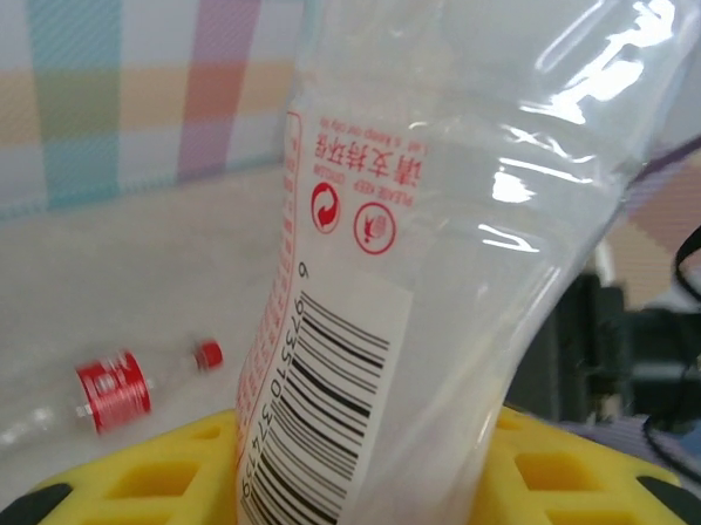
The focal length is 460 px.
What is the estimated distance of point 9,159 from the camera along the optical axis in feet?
1.635

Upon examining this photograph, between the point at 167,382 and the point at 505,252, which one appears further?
the point at 167,382

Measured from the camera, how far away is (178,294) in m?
0.538

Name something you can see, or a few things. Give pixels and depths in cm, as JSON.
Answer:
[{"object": "held bottle", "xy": [446, 268], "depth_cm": 6.0}]

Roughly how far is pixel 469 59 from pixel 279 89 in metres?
0.703

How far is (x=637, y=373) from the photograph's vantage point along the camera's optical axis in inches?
8.48

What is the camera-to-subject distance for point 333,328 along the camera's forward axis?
64 mm

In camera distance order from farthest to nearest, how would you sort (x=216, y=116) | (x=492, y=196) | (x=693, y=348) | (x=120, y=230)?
(x=216, y=116) → (x=120, y=230) → (x=693, y=348) → (x=492, y=196)

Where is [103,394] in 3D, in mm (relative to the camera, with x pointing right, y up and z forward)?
(-206, -110, 379)

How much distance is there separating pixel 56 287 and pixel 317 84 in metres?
0.522

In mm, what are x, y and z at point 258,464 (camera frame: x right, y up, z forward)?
(-14, -31, 70)

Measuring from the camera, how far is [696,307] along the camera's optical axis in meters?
0.237

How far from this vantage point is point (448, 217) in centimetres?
6.0

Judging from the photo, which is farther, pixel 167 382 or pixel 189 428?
pixel 167 382

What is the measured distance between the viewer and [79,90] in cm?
49.6

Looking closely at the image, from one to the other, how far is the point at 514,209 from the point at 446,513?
0.145 feet

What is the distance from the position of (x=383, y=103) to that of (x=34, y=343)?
19.71 inches

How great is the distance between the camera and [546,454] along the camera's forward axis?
0.231 feet
